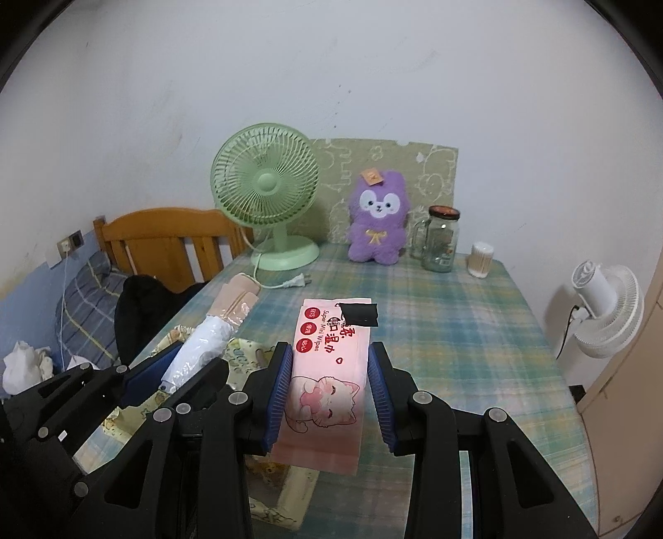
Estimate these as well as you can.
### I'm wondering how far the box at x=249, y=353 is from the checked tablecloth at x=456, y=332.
Roughly 31.9 cm.

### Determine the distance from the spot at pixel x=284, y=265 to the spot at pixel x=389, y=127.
That's roughly 41.0 cm.

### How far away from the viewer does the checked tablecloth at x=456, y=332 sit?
It's about 37.8 cm away.

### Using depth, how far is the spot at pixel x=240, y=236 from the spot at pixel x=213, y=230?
I get 10.4 cm.

